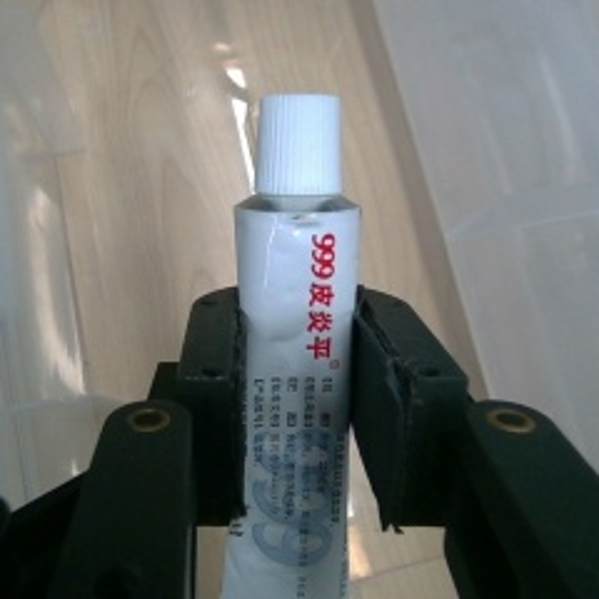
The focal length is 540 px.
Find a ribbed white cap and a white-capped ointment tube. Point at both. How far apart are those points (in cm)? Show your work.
Ribbed white cap: at (298, 126), depth ≈ 8.8 cm
White-capped ointment tube: at (295, 220), depth ≈ 8.6 cm
Offset across the image ≈ 1.6 cm
Depth offset = 8.8 - 8.6 = 0.2 cm
Distance = sqrt(offset across the image^2 + depth offset^2) = sqrt(1.6^2 + 0.2^2) = 1.6 cm
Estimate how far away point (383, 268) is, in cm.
25.4
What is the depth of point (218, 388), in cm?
7.4
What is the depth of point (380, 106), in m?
0.272
